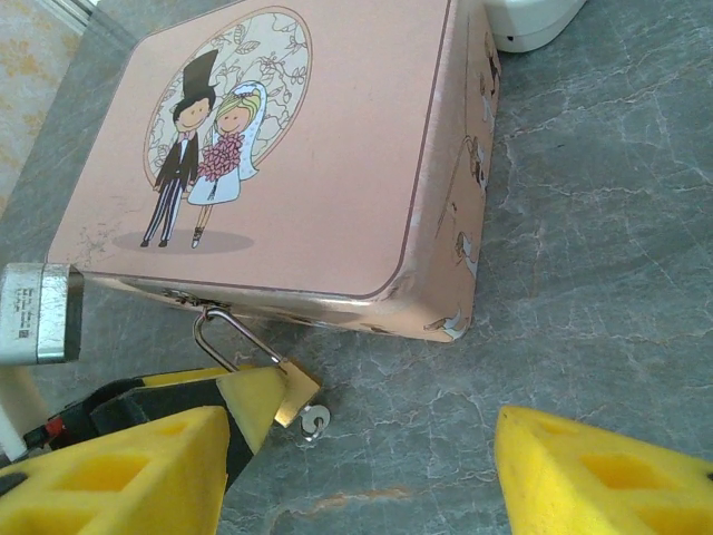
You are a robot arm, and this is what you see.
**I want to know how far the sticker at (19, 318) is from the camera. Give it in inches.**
6.6 in

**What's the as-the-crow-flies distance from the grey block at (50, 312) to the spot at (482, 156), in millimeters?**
207 mm

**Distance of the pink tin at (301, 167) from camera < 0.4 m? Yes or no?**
yes

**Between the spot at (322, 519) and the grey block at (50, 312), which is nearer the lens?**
the grey block at (50, 312)

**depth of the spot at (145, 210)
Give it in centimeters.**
23.2 cm

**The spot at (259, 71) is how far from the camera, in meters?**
0.224 m

